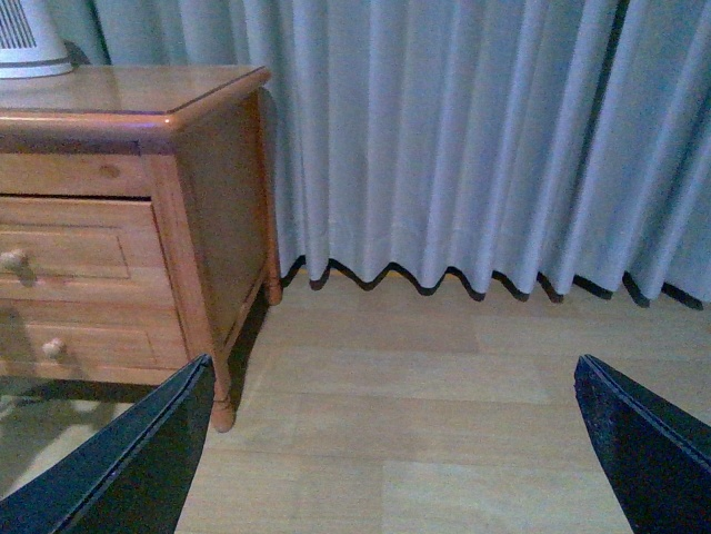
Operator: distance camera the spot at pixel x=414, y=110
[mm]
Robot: 842 mm
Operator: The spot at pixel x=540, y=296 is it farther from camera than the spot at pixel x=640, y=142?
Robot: yep
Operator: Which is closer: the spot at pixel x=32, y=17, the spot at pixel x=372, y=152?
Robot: the spot at pixel x=32, y=17
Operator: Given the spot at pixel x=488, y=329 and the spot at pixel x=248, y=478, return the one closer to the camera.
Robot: the spot at pixel x=248, y=478
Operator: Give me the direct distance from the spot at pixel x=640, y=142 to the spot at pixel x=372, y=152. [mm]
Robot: 516 mm
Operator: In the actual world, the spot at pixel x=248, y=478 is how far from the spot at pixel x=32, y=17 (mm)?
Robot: 738 mm
